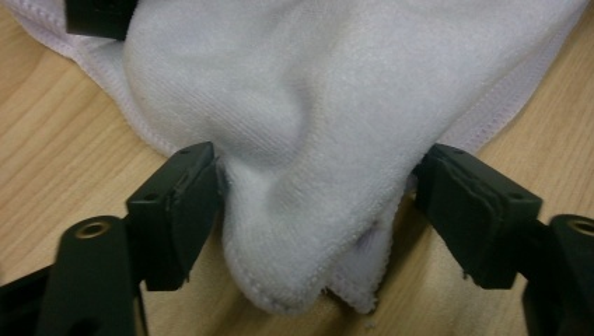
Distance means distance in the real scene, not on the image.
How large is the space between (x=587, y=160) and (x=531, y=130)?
0.02m

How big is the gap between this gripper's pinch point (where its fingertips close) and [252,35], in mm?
64

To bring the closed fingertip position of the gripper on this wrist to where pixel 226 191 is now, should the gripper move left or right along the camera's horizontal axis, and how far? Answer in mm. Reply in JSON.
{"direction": "left", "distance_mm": 32}

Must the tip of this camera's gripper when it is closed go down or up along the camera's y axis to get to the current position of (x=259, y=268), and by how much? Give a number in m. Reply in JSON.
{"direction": "down", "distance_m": 0.020}

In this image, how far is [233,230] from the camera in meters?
0.09

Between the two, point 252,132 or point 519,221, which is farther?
point 252,132

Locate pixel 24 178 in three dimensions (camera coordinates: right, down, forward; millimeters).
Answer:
(-96, 4, 107)

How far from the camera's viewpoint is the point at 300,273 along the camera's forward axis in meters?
0.08

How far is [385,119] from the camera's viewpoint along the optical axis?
0.274 feet

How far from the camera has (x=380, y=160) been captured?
82 mm

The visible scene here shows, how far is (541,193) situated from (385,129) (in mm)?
70

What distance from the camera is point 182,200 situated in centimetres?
6.9

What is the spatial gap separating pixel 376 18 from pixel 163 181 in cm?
7.5

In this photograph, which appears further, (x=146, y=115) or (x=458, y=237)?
(x=146, y=115)

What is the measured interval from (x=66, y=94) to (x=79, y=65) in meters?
0.01

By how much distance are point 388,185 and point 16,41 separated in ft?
0.55

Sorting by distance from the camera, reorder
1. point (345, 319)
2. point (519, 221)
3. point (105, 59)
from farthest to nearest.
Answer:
point (105, 59), point (345, 319), point (519, 221)

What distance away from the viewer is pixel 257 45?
11.4 cm

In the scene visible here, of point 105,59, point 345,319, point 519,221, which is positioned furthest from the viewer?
point 105,59

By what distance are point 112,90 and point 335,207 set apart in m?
0.10

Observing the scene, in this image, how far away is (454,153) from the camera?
85 mm

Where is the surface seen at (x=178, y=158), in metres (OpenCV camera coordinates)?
(-0.032, -0.002, 0.082)

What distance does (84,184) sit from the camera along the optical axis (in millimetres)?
107

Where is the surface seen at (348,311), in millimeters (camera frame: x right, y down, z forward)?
(15, 42, 87)

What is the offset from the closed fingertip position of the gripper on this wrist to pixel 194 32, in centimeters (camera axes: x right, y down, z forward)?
(-4.9, -5.7, 0.0)

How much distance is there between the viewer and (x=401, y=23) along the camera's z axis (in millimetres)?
89

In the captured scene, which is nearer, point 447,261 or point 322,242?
point 322,242
